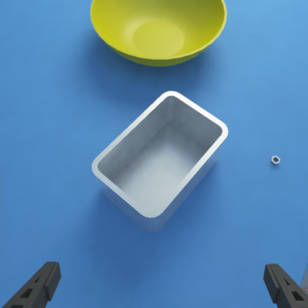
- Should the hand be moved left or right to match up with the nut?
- Right
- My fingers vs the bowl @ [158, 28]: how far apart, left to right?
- 0.3 in to the left
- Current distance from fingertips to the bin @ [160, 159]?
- 8.3 in
